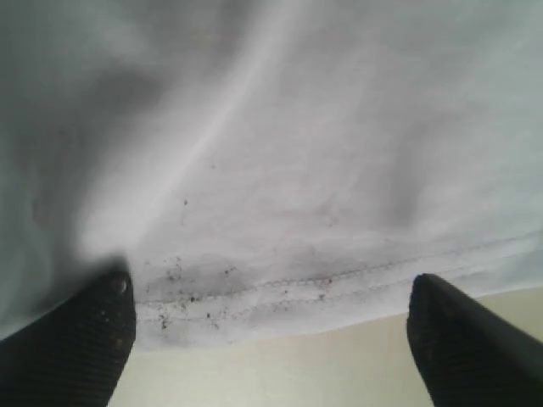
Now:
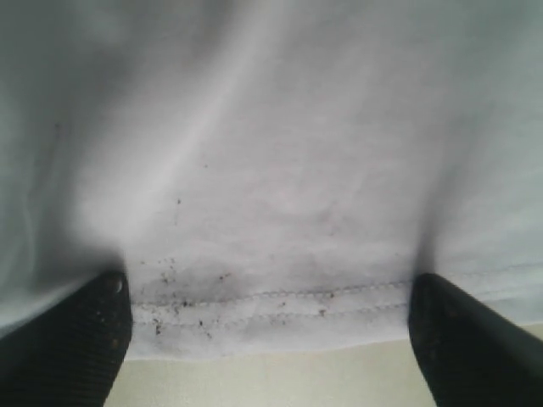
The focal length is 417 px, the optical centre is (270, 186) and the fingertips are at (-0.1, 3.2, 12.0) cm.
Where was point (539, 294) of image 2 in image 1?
[504, 266]
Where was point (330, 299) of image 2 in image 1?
[328, 284]
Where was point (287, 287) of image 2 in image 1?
[288, 277]
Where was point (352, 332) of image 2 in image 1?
[348, 312]
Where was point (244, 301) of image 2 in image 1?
[249, 292]
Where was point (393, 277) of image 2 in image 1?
[383, 260]
